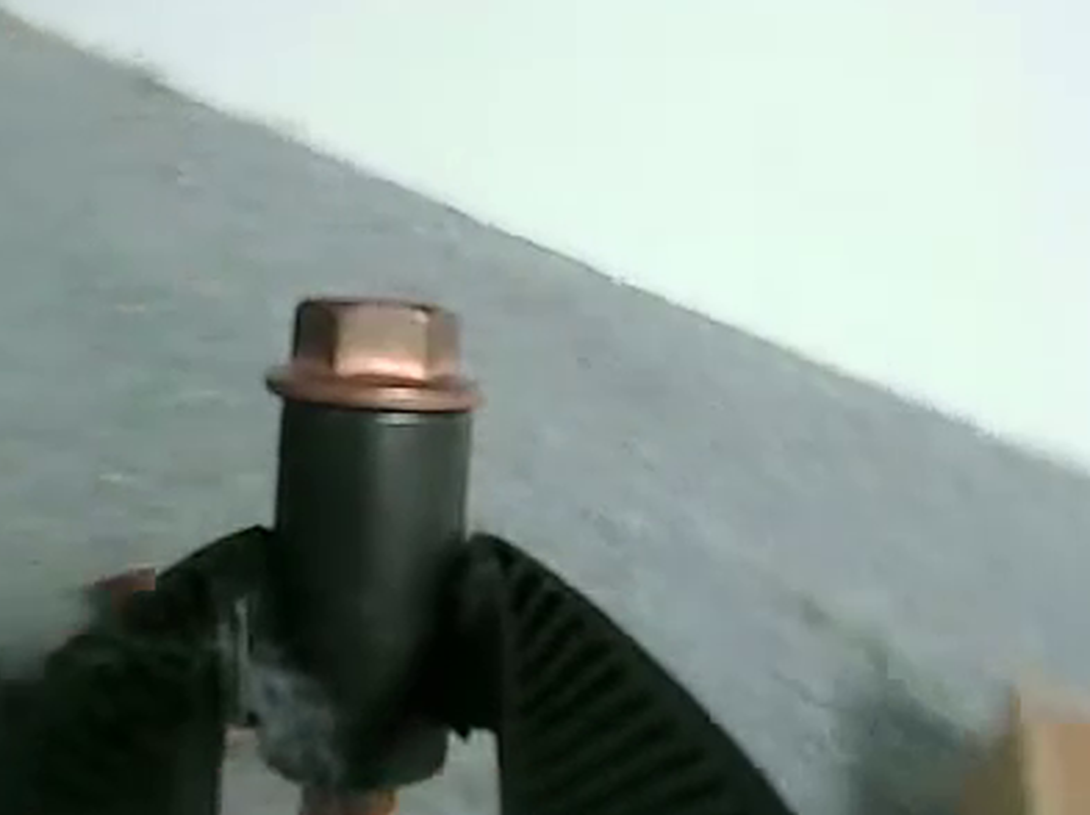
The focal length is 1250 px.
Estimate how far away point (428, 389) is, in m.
0.12
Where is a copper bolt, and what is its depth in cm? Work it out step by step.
Location: (378, 353)
Edge pixels: (291, 348), (457, 359)
Size in the image = √((457 − 291)² + (359 − 348)²) = 166 px
Physical size ≈ 1.6 cm
Distance = focal length × physical size ÷ size in the image = 1250 × 1.6 ÷ 166 = 12.0 cm
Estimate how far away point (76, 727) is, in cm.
9.4
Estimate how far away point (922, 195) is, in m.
0.45
